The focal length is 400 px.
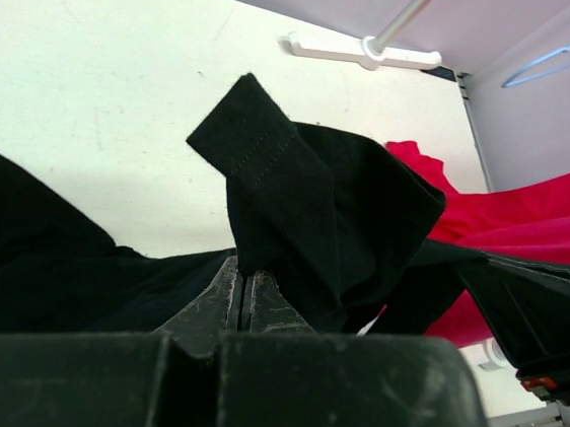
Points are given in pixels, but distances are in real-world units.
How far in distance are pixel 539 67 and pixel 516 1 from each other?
0.143 metres

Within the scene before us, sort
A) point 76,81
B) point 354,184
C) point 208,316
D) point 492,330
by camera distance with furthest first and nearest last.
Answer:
point 76,81, point 492,330, point 354,184, point 208,316

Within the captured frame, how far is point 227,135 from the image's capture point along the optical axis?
0.397ft

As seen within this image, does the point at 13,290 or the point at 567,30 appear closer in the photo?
the point at 13,290

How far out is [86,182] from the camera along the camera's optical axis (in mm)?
470

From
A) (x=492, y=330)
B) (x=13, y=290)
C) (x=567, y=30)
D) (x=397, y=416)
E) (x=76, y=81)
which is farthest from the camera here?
(x=567, y=30)

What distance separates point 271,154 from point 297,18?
2.332 feet

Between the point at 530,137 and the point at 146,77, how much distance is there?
0.742m

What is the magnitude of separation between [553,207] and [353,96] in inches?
14.47

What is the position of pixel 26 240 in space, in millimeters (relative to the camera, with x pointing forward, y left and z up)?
(414, 280, -30)

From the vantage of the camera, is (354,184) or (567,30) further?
(567,30)

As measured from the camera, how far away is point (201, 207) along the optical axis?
52.7 centimetres

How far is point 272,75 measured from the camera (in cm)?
66.4

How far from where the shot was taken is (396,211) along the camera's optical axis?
170mm

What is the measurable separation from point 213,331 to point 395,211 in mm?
111

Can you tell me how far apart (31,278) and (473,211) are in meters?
0.674

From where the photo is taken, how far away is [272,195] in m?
0.129

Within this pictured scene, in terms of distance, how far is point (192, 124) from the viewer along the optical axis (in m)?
0.564

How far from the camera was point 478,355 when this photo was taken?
64.3 centimetres

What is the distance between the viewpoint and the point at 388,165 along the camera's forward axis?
0.548ft

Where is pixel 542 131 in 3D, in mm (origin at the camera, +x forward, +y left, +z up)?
(808, -506, 162)

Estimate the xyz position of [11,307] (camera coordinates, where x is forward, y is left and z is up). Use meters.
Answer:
(0.383, 0.276, -0.095)

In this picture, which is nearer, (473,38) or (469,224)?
(469,224)
